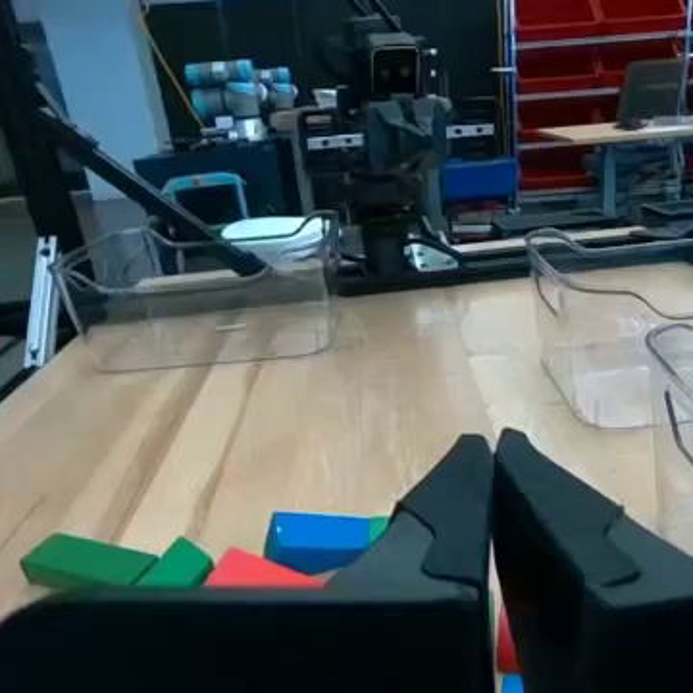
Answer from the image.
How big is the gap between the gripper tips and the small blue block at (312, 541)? Roughly 24.2 centimeters.
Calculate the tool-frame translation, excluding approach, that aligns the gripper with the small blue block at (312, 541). Left 7.4 centimeters, down 15.2 centimeters.
